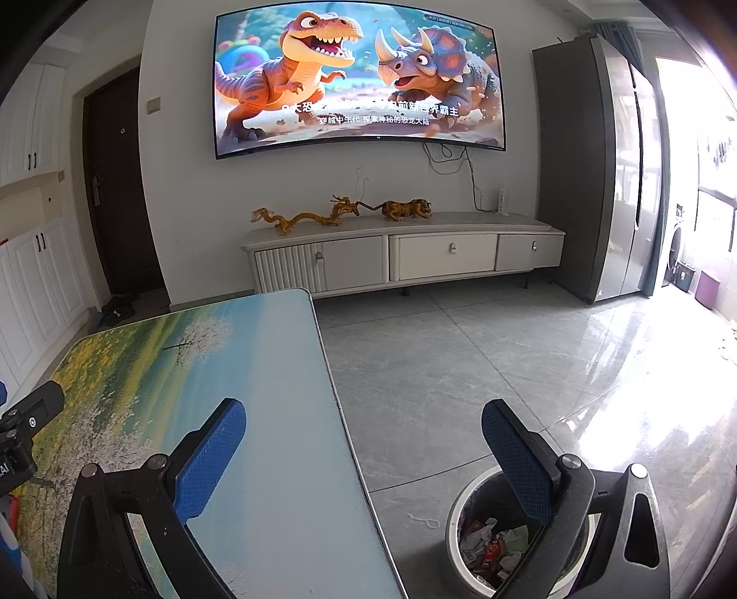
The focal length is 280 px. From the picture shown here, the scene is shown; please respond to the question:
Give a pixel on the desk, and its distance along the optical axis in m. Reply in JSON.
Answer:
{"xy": [258, 415], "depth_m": 0.259}

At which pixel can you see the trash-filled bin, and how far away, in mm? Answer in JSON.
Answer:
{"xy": [479, 544], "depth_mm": 371}

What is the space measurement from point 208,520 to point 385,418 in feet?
2.255

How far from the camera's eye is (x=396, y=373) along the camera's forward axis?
977mm

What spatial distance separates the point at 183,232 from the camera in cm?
122.4

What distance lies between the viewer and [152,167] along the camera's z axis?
39.52 inches

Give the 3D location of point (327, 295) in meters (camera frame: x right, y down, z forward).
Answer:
(-0.162, -0.117, 1.275)

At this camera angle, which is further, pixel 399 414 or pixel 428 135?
pixel 428 135

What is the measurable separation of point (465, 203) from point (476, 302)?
59.7 centimetres

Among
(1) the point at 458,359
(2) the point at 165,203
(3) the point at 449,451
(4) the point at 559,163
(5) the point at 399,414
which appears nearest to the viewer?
(3) the point at 449,451

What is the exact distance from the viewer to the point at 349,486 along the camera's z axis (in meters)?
0.193

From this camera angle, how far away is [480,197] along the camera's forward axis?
58.48 inches

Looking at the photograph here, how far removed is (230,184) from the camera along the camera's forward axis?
1.158 m

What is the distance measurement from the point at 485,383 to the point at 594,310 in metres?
1.070

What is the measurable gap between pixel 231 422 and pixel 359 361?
95.9cm

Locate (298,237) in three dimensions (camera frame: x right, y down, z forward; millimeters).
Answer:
(-268, -345, 1121)

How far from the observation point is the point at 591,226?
1.185 meters

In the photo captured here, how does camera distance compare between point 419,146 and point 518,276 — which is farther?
point 518,276

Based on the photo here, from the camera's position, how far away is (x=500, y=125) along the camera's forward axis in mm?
1186
